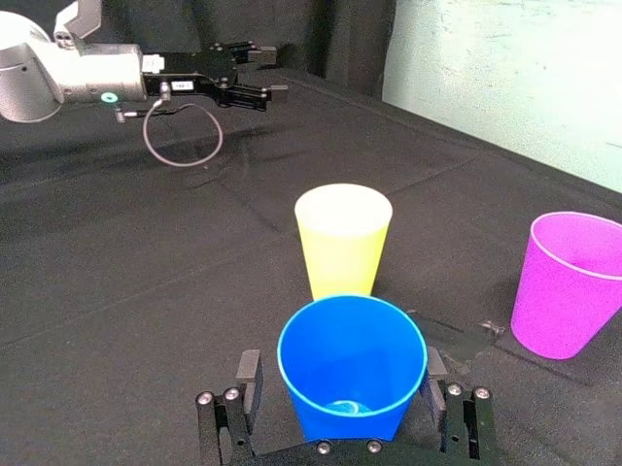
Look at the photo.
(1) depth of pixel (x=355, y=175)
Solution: Approximately 464 millimetres.
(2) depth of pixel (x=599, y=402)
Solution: Approximately 228 millimetres.
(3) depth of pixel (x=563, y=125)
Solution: Approximately 684 millimetres.
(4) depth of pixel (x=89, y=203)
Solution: Approximately 425 millimetres.
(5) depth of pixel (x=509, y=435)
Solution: Approximately 213 millimetres.
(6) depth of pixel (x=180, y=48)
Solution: Approximately 787 millimetres.
